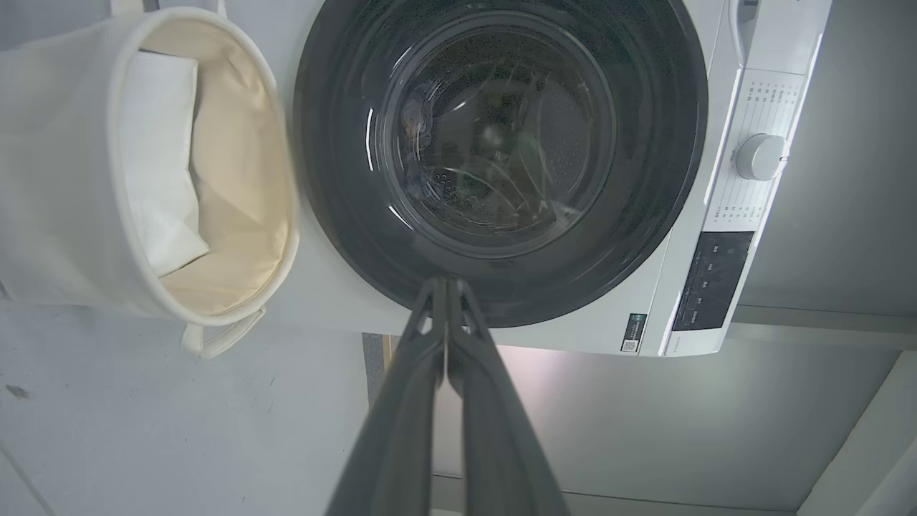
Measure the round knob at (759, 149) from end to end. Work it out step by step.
Real size: about 5.8 cm
Edges: (754, 179), (762, 133)
Size in the image = sqrt((762 - 754)^2 + (179 - 133)^2) = 47 px
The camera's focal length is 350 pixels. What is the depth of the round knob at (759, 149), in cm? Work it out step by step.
Distance = focal length * real size / size in the image = 350 * 5.8 / 47 = 43.2 cm
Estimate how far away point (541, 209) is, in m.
0.481
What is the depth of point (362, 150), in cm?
46.2
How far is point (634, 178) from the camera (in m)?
0.425
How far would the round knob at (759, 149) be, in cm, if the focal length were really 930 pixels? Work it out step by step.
Distance = focal length * real size / size in the image = 930 * 5.8 / 47 = 114.8 cm
